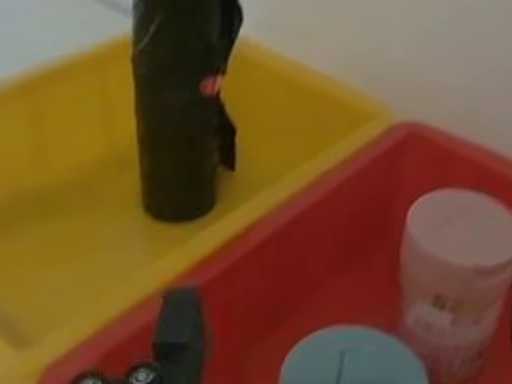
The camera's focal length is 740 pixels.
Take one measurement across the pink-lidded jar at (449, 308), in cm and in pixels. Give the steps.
Real size ≈ 8.9 cm
Endpoints: (436, 383), (472, 191)
Size in the image = √((472 - 436)² + (383 - 191)²) = 195 px
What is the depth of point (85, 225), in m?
0.41
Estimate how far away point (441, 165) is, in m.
0.39
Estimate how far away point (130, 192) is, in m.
0.43
